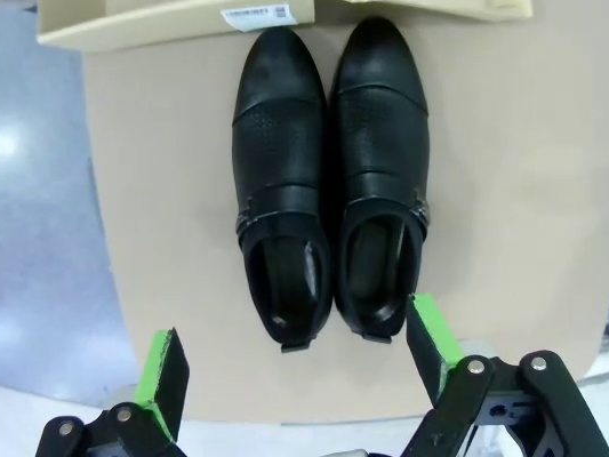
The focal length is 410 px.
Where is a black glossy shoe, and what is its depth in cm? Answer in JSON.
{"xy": [281, 103], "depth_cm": 33.7}
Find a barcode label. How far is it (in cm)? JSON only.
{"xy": [254, 17], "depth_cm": 29.5}
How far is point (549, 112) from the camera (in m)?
0.347
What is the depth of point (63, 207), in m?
1.362
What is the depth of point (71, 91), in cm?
126.2
